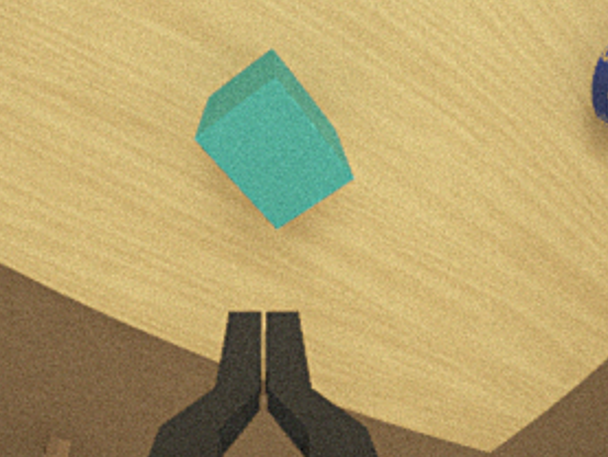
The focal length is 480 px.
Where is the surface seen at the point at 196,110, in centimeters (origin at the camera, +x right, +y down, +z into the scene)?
(-7.2, -8.0, 31.5)

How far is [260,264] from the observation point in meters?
0.388

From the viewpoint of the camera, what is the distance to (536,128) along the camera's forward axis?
1.115 ft

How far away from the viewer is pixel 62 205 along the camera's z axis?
344mm

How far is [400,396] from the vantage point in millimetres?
500

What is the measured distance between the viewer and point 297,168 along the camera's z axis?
0.258 meters

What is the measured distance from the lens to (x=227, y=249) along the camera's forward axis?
37.8 cm

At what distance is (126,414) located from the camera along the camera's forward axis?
1699 mm

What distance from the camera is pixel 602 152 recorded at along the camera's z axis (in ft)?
1.164

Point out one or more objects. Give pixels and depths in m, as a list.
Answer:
- block (273, 141): 0.249 m

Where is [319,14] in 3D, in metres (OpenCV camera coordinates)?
(0.011, -0.136, 0.287)
